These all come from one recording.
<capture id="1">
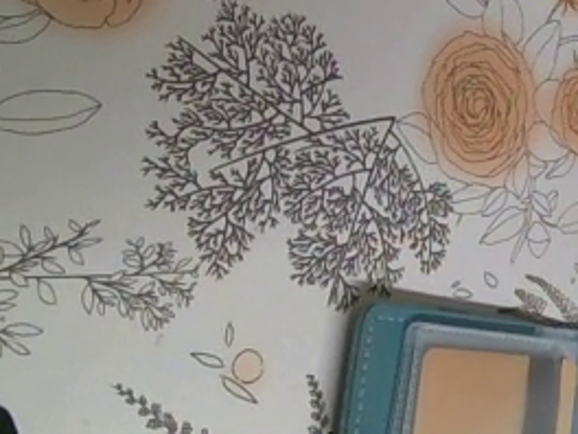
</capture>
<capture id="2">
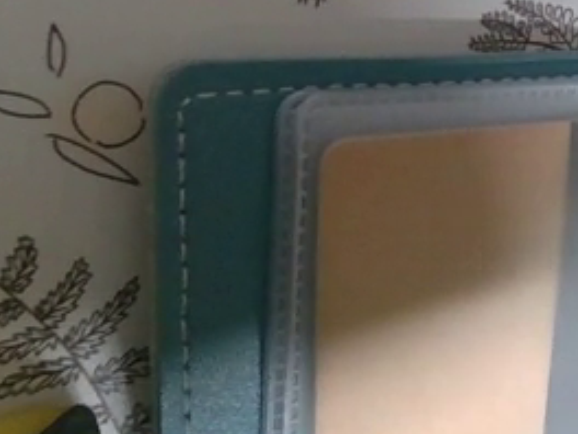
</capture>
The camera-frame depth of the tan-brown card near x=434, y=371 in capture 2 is 10.8 centimeters.
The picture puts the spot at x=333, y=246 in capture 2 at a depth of 9.8 centimeters.
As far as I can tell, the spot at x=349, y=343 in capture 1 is 20.4 centimeters from the camera.
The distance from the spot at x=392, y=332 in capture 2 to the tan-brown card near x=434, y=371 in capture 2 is 0.9 centimeters.
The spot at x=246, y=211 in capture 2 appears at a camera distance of 9.7 centimeters.
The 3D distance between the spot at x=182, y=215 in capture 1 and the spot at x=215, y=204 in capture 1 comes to 0.8 centimeters.
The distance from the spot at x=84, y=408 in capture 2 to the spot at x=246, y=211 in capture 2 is 2.7 centimeters.
